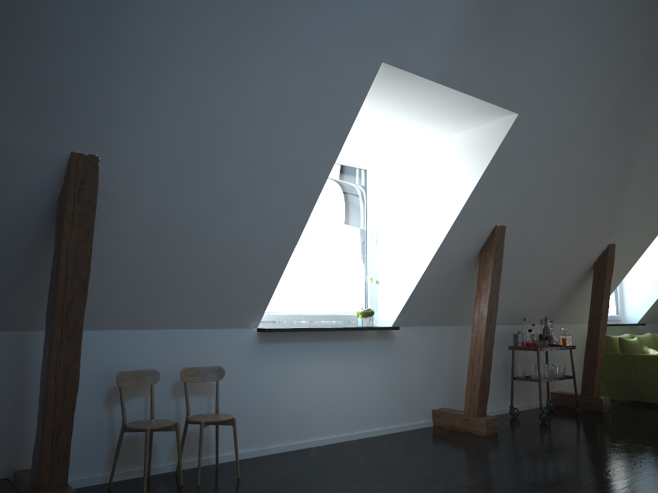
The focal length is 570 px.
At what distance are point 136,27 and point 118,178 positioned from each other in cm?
81

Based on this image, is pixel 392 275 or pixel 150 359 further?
pixel 392 275

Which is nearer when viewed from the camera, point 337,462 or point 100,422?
point 100,422

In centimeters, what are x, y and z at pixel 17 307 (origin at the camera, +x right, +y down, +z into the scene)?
(-178, 35, 326)

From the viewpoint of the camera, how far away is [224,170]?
133 inches

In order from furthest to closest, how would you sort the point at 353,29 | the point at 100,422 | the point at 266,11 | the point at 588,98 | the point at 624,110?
the point at 624,110 → the point at 588,98 → the point at 100,422 → the point at 353,29 → the point at 266,11

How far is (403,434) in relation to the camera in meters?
5.08

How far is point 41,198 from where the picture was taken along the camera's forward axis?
296 centimetres

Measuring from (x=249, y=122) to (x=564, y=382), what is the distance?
5536mm

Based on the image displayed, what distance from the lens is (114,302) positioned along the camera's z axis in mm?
3572

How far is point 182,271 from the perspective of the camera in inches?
145

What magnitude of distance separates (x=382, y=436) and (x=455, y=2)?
351 centimetres

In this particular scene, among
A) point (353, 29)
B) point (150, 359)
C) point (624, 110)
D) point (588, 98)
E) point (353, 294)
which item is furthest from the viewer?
point (353, 294)

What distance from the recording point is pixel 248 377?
4.28 m

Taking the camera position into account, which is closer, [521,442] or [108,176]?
[108,176]

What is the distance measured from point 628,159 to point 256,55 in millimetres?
4120

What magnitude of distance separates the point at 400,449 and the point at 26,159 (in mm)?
3359

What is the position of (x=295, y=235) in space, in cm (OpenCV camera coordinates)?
(-24, -8, 398)

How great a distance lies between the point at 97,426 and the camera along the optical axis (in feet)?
11.8

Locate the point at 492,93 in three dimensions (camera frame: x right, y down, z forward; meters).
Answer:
(1.18, -1.10, 4.10)

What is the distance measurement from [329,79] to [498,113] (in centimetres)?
162

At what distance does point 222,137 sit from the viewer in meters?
3.25

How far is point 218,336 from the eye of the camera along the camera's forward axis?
416 cm
